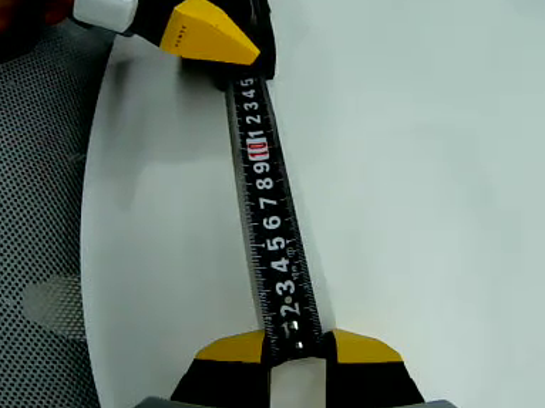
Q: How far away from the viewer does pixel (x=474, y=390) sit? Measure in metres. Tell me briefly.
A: Looking through the camera, pixel (x=474, y=390) is about 0.105 m away.
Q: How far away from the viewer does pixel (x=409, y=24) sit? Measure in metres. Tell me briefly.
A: Looking through the camera, pixel (x=409, y=24) is about 0.183 m away.
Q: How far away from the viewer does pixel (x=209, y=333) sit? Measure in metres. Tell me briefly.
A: Looking through the camera, pixel (x=209, y=333) is about 0.137 m away.
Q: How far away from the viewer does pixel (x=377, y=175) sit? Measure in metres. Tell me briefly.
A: Looking through the camera, pixel (x=377, y=175) is about 0.150 m away.
